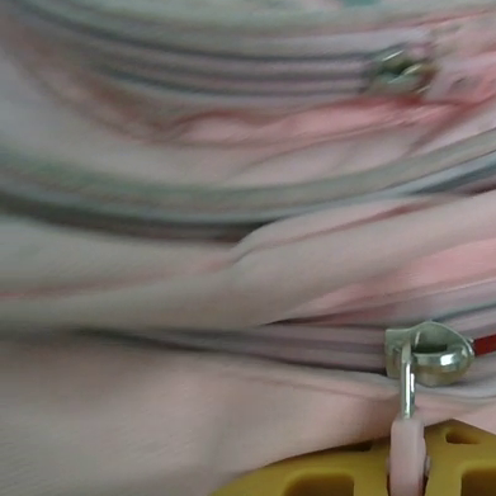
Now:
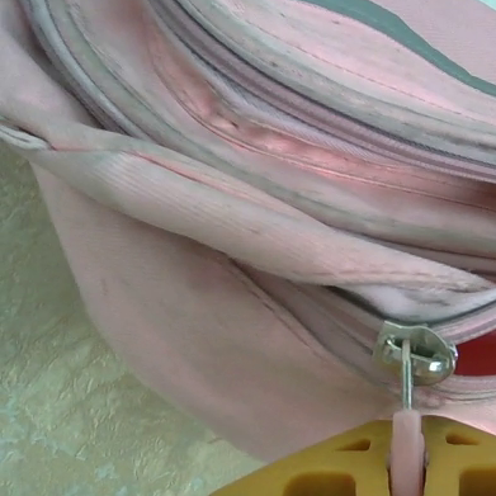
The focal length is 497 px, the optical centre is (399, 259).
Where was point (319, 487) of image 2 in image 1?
on the gripper
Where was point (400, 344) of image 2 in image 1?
moved
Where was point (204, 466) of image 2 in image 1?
out of view
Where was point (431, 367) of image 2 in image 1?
moved
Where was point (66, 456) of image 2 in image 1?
out of view
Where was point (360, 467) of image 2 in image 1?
on the gripper
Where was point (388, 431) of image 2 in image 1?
on the gripper
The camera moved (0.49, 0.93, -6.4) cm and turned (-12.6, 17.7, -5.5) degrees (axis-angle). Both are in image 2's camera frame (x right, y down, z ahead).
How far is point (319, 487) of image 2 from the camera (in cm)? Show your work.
In image 1: it moves with the camera, so can't triangulate
Depth ≈ 7.2 cm
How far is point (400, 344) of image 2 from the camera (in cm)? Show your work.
In image 1: it moved, so can't triangulate
Depth ≈ 8.9 cm
